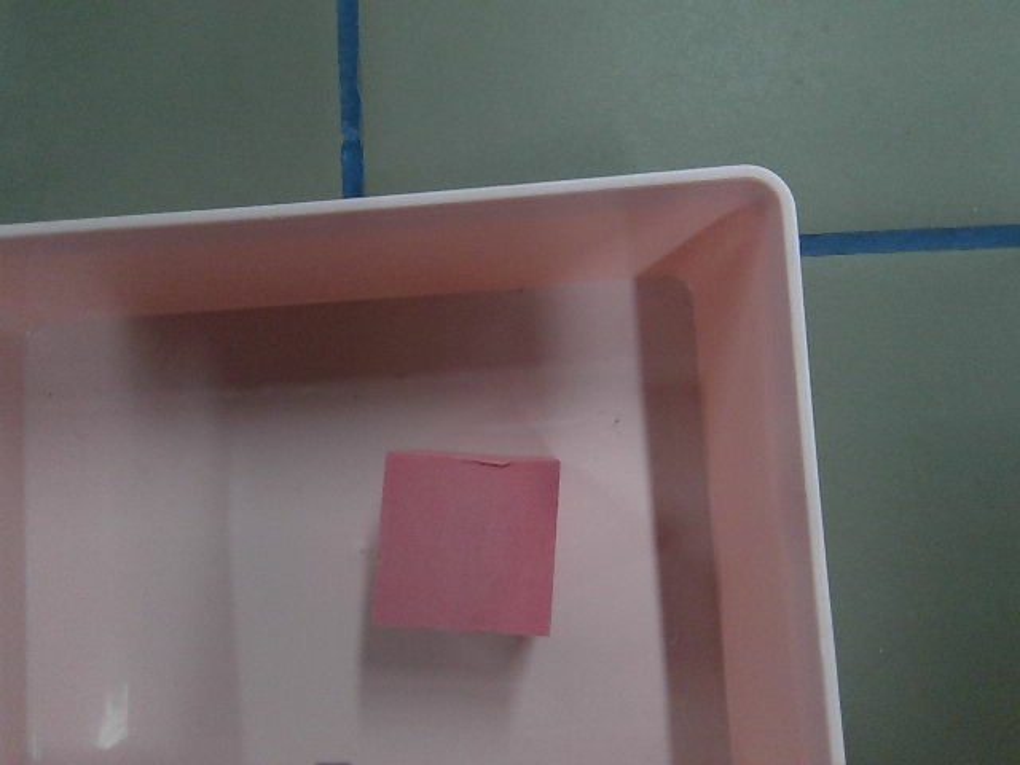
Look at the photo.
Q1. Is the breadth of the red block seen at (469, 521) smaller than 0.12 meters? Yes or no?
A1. yes

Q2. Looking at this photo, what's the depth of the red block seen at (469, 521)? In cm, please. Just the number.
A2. 26.1

